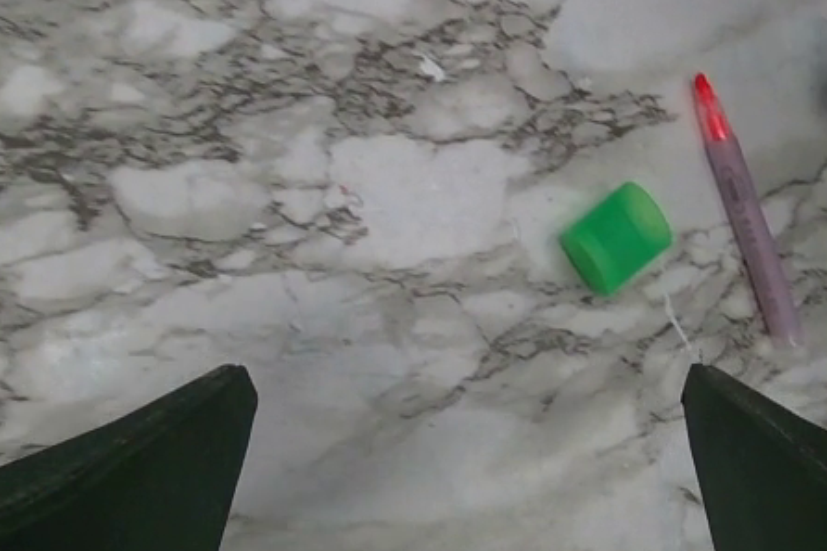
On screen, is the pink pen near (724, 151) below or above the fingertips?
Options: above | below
above
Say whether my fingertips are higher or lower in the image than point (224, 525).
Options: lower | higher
higher
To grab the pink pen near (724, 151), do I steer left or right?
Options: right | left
right
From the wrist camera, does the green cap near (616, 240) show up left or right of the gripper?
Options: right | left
right
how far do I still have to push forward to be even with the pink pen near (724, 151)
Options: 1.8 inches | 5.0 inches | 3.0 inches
5.0 inches
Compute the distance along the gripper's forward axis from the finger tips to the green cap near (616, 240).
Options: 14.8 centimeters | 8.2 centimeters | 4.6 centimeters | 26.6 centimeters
8.2 centimeters
